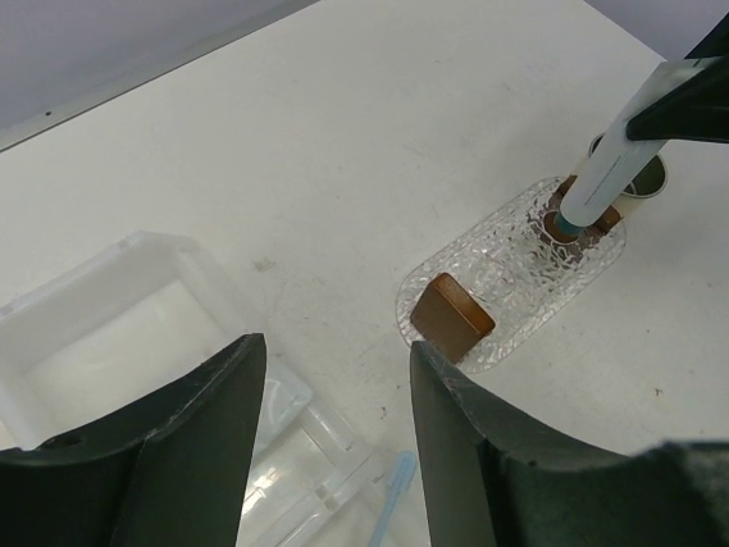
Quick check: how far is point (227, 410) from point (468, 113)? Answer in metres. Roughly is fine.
0.56 metres
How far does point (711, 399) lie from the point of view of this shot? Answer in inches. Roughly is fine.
19 inches
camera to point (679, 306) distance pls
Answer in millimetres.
519 millimetres
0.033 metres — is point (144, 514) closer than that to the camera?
No
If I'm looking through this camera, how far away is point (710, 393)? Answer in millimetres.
479 millimetres
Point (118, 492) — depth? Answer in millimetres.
59 millimetres
